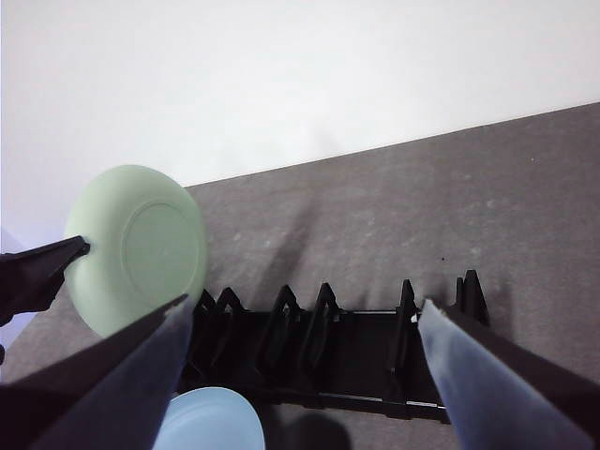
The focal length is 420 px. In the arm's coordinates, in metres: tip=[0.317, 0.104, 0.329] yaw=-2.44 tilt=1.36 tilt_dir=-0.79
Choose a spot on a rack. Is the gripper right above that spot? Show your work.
Rack: pixel (347, 352)
Where the gripper would land: below the image
Gap right in the image: about -0.061 m
Gap up in the image: about 0.218 m
Image right, in the arm's axes = (cos(yaw), sin(yaw)) = (cos(-2.44), sin(-2.44)) = (-0.764, -0.645)
Image up, in the arm's axes = (-sin(yaw), cos(yaw)) = (0.645, -0.764)
Move = gap right * image right + gap up * image up = -0.061 * (-0.764, -0.645) + 0.218 * (0.645, -0.764) = (0.187, -0.127) m
Target = tip + move = (0.317, 0.104) + (0.187, -0.127) = (0.504, -0.023) m
Distance to move = sqrt(0.187^2 + (-0.127)^2) = 0.226 m
Lined up (within 0.02 m)? 0.226 >= 0.02, so no
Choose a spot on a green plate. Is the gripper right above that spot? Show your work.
Green plate: pixel (142, 245)
Where the gripper would land: below the image
Gap right in the image: about -0.212 m
Gap up in the image: about 0.245 m
Image right, in the arm's axes = (cos(yaw), sin(yaw)) = (cos(-2.44), sin(-2.44)) = (-0.764, -0.645)
Image up, in the arm's axes = (-sin(yaw), cos(yaw)) = (0.645, -0.764)
Move = gap right * image right + gap up * image up = -0.212 * (-0.764, -0.645) + 0.245 * (0.645, -0.764) = (0.320, -0.050) m
Target = tip + move = (0.317, 0.104) + (0.320, -0.050) = (0.637, 0.054) m
Distance to move = sqrt(0.320^2 + (-0.050)^2) = 0.324 m
Lined up (within 0.02 m)? 0.324 >= 0.02, so no
